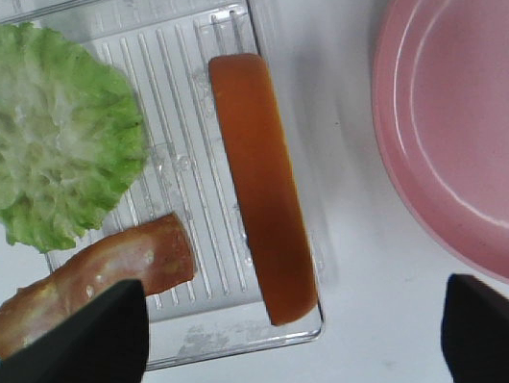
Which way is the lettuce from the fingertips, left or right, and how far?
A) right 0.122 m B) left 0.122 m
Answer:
B
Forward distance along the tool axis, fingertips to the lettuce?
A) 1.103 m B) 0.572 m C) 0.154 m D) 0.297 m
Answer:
C
